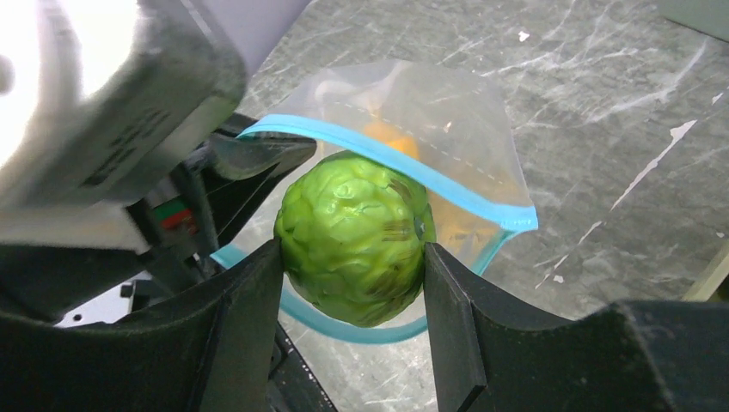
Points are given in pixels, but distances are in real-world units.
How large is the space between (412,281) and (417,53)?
1.281 ft

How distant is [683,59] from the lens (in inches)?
12.96

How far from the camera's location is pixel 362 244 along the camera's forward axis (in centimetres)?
12.6

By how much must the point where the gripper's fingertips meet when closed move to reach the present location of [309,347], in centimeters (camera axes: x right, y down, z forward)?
(-6.5, 14.6, 27.8)

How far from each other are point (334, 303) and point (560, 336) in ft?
0.33

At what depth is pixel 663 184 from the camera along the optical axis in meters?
0.31

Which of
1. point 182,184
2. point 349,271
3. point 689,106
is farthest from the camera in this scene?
point 689,106

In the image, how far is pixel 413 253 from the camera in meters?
0.13

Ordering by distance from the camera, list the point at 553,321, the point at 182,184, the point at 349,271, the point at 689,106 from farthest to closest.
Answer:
the point at 689,106, the point at 349,271, the point at 182,184, the point at 553,321

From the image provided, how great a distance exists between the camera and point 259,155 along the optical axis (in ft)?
0.52

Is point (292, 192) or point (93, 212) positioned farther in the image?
point (292, 192)

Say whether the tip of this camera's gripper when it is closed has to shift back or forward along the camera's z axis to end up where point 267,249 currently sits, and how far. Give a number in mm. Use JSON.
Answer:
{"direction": "back", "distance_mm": 20}

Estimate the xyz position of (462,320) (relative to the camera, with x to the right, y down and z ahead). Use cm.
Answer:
(2.0, 2.6, 8.3)

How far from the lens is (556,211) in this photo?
1.136ft

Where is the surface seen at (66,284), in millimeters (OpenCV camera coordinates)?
(-96, 25, 117)

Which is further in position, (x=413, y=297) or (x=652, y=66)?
(x=652, y=66)

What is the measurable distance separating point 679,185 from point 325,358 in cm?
37.8

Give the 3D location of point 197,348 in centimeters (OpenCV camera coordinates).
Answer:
(-3.3, 2.7, 6.9)

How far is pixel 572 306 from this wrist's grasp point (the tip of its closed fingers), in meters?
0.26

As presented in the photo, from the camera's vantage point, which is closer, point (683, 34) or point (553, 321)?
point (553, 321)

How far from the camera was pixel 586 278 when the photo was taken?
32.3 cm

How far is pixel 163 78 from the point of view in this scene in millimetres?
51

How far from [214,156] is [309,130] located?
1.83 inches

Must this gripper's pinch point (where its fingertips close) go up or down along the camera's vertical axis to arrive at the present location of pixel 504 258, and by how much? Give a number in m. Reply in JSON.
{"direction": "down", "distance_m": 0.034}

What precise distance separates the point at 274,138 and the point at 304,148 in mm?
23

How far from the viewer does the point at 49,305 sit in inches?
4.60

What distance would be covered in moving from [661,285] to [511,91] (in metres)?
0.23
